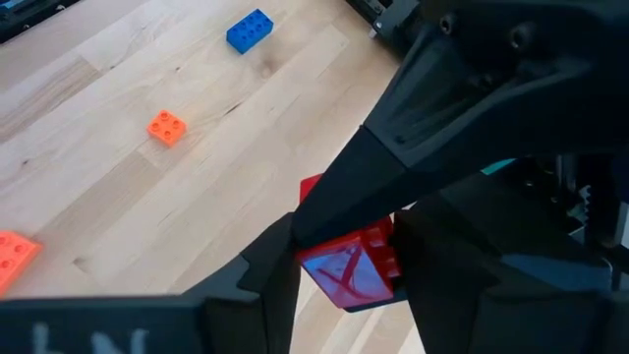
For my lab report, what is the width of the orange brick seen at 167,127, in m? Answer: Best guess: 0.037 m.
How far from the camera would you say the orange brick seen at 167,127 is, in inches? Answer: About 15.0 in.
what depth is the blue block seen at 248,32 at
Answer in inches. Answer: 17.6 in.
